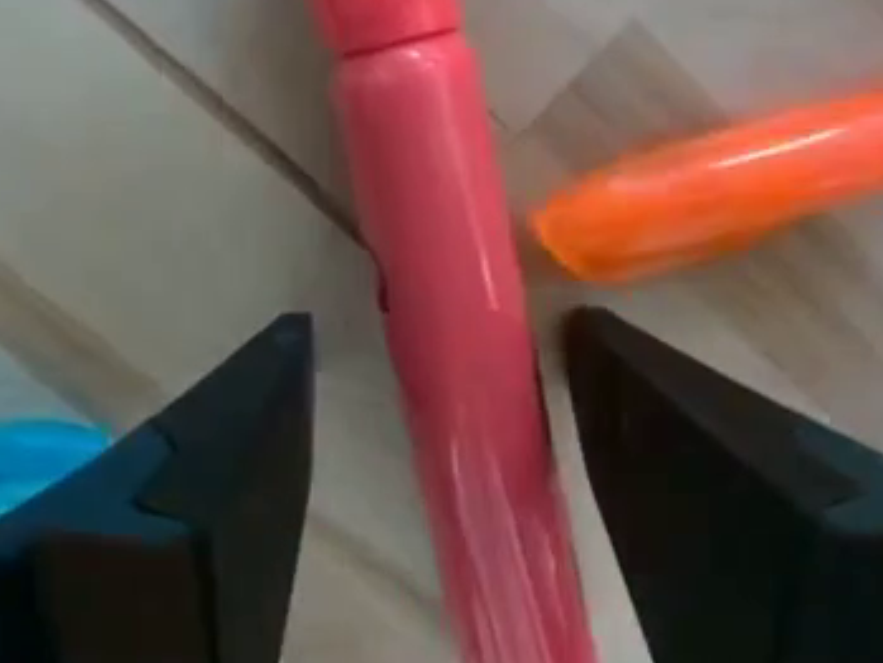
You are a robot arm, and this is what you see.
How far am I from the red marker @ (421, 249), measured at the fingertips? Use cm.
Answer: 2.4 cm.
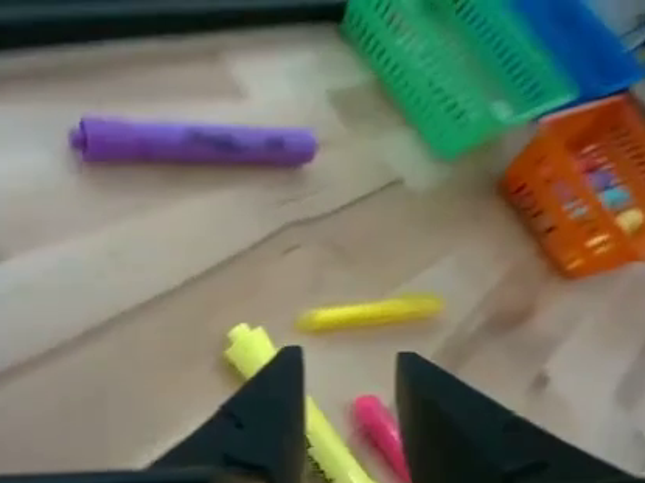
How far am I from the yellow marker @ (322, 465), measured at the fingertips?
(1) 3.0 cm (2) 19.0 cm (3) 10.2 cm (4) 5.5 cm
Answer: 3
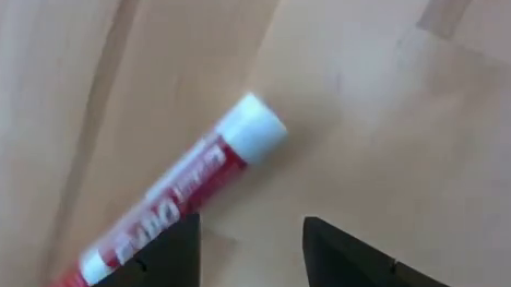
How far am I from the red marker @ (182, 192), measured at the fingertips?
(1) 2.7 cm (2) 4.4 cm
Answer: 1
